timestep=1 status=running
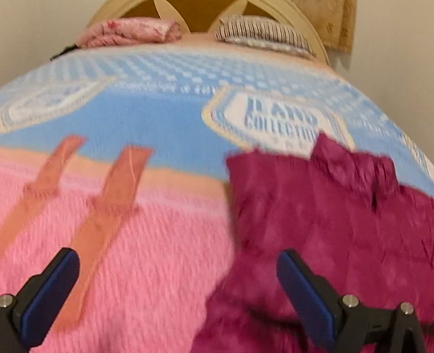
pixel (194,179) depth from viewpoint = 31 centimeters
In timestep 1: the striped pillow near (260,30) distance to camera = 122 centimeters
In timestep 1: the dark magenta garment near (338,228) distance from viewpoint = 25 centimeters
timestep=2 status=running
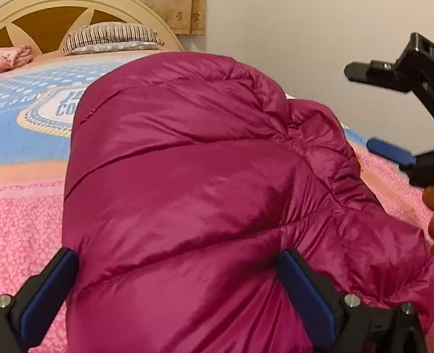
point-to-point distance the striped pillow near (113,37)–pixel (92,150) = 139 centimeters
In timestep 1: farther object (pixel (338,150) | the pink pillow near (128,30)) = the pink pillow near (128,30)
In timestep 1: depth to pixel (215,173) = 32 centimeters
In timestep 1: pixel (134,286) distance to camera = 18 centimeters
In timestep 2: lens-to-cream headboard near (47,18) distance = 102 centimeters
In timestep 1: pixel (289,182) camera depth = 28 centimeters
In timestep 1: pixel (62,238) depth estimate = 20 centimeters
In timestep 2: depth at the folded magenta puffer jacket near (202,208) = 11 centimeters
